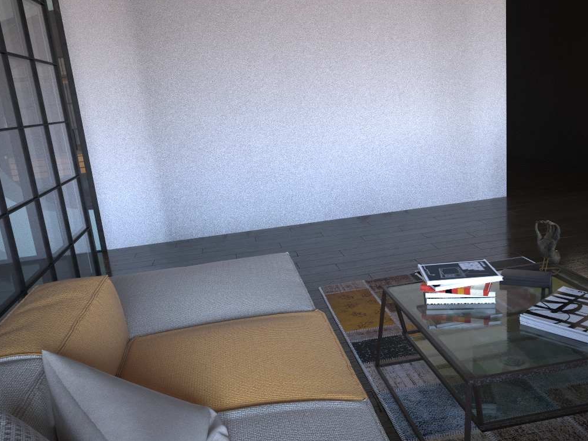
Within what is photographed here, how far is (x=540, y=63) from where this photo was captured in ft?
22.5

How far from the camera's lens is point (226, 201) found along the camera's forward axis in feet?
15.9

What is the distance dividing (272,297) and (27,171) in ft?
4.94

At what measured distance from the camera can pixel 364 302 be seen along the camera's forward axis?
9.85 ft

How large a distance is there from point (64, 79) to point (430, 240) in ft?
11.0

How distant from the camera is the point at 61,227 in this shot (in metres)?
3.15

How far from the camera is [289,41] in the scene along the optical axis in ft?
15.2

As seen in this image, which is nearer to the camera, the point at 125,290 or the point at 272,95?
the point at 125,290

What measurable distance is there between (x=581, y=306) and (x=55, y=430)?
1.59m

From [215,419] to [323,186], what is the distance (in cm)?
380

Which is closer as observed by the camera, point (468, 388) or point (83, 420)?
point (83, 420)

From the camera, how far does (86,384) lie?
1169 mm

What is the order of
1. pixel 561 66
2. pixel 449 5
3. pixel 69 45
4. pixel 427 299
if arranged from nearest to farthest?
pixel 427 299 < pixel 69 45 < pixel 449 5 < pixel 561 66

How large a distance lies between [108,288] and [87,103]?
10.2 feet

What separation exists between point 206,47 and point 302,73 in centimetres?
88

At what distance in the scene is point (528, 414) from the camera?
1541 millimetres

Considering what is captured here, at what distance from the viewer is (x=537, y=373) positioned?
1.47 metres

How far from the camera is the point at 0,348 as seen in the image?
1.37 m

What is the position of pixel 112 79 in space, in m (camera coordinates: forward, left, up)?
(4.49, 1.57, 1.21)

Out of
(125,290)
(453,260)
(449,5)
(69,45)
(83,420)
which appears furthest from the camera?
(449,5)

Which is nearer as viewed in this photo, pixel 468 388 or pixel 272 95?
pixel 468 388

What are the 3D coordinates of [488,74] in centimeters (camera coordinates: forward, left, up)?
(496, -186, 140)

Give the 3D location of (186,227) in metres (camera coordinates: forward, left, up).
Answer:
(4.86, 1.00, -0.07)
